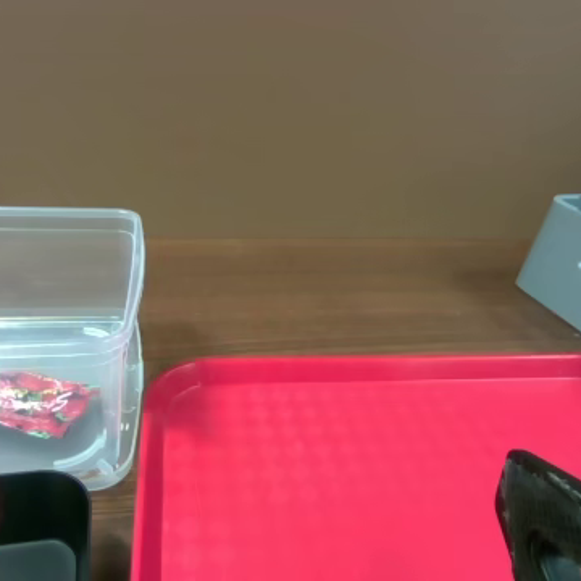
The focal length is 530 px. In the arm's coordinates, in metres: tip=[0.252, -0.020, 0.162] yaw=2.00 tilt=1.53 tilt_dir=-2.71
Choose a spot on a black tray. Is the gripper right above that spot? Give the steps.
Black tray: pixel (47, 514)
Spot straight below the gripper: below the image
Gap right in the image ~ -0.089 m
Gap up in the image ~ 0.110 m
Image right, in the arm's axes = (cos(yaw), sin(yaw)) = (cos(2.00), sin(2.00)) = (-0.416, 0.909)
Image up, in the arm's axes = (-sin(yaw), cos(yaw)) = (-0.909, -0.416)
Move = gap right * image right + gap up * image up = -0.089 * (-0.416, 0.909) + 0.110 * (-0.909, -0.416) = (-0.063, -0.127) m
New position = tip + move = (0.252, -0.020) + (-0.063, -0.127) = (0.189, -0.147) m
Length of the move = sqrt((-0.063)**2 + (-0.127)**2) = 0.142 m
Lined up (within 0.02 m)? 0.142 >= 0.02, so no
